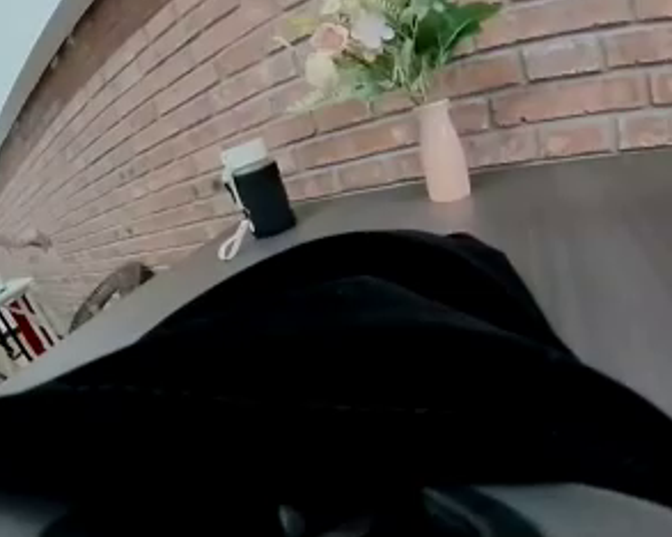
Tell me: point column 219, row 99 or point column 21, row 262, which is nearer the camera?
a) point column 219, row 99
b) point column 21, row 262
a) point column 219, row 99
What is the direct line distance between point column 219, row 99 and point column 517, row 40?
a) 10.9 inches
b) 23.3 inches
b) 23.3 inches
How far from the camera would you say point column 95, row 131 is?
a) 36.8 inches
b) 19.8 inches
a) 36.8 inches
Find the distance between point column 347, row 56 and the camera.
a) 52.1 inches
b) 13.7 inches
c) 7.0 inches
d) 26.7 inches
b) 13.7 inches
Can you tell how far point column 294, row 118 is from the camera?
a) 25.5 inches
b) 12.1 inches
a) 25.5 inches
